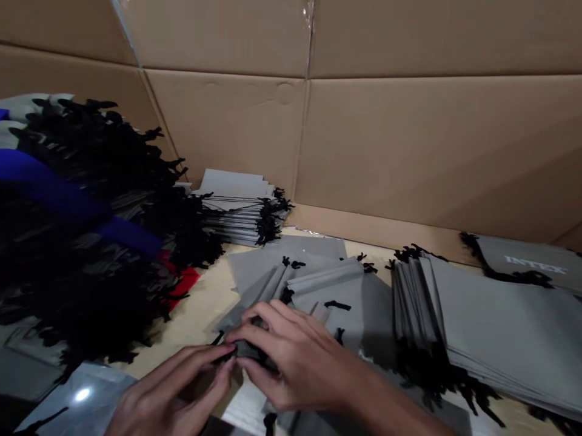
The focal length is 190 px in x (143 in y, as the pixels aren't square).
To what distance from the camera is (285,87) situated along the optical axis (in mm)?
441

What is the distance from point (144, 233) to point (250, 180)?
0.371 m

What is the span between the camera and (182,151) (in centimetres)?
52.2

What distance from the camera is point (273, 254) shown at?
0.447m

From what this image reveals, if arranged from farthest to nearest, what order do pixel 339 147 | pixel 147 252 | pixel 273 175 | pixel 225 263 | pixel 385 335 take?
pixel 273 175 > pixel 339 147 > pixel 225 263 > pixel 385 335 > pixel 147 252

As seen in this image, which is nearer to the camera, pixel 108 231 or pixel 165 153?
pixel 108 231

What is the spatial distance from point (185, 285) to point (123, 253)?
0.162m

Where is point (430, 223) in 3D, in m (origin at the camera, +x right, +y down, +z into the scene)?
(0.436, 0.021, 0.617)

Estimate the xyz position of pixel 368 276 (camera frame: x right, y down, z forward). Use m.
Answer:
(0.158, 0.160, 0.399)

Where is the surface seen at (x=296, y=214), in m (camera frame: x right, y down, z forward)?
(0.018, -0.015, 0.617)

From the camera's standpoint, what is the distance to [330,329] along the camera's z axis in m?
0.300

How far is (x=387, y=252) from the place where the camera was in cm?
48.3

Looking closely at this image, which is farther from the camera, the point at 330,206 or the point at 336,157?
the point at 330,206

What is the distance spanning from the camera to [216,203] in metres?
0.431

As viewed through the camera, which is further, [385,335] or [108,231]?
[385,335]

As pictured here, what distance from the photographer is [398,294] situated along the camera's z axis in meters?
0.332

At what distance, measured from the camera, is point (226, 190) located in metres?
0.524

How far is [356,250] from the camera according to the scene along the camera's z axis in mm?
481

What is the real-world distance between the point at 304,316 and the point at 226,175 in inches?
19.97

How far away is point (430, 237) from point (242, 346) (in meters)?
0.562

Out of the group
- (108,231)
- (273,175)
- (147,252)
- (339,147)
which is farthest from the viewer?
(273,175)

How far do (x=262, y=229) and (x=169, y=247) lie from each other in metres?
0.196

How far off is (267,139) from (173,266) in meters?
0.471
